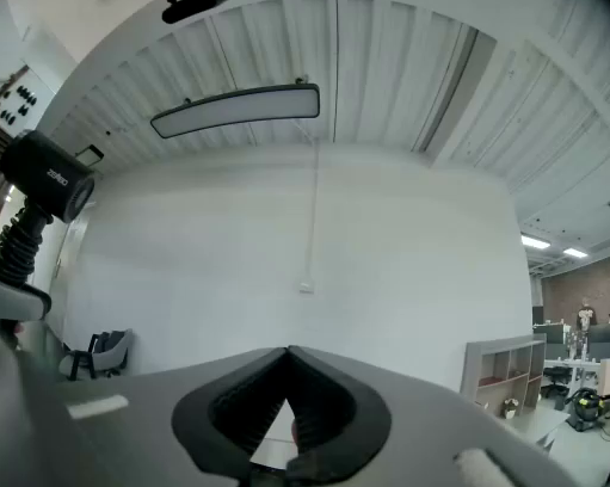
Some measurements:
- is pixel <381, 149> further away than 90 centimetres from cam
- yes
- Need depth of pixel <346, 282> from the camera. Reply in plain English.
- The camera sees pixel <346, 282> at a depth of 107 centimetres.
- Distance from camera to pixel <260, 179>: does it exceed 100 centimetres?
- yes
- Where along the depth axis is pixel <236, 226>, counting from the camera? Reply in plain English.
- Pixel <236, 226> lies at roughly 124 centimetres from the camera.
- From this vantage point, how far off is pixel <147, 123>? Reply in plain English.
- From where the picture was taken, pixel <147, 123> is about 118 centimetres away.
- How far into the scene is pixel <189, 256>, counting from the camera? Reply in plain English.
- Seen from the camera, pixel <189, 256> lies at a depth of 117 centimetres.
